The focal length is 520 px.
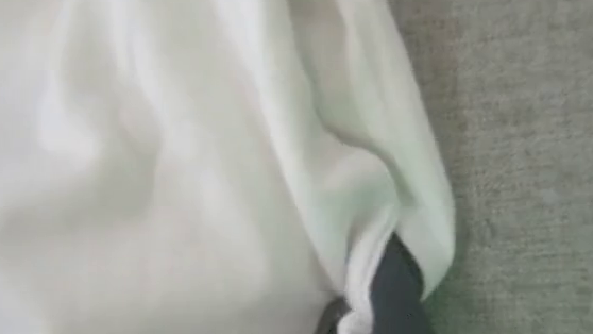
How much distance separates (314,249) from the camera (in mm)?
90

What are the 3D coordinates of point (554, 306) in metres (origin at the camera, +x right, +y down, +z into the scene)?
(0.043, 0.023, 0.080)

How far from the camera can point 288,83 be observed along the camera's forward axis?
93 millimetres

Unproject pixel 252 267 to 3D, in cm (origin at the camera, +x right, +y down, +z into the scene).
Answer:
(-0.8, 1.8, 9.1)

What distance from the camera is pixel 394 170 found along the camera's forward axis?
9.0 cm

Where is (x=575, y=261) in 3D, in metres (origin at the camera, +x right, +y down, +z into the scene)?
(0.046, 0.015, 0.080)

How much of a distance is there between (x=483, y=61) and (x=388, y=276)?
0.144ft

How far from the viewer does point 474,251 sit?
8.7cm

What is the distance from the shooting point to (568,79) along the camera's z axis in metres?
0.09

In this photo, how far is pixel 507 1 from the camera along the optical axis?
97mm

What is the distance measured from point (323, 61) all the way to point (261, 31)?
0.01m

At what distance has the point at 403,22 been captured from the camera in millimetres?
104

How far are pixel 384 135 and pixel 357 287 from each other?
0.03 meters

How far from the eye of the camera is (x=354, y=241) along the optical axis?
0.09 metres

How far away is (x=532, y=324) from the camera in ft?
0.26

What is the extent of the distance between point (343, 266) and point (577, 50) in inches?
2.21
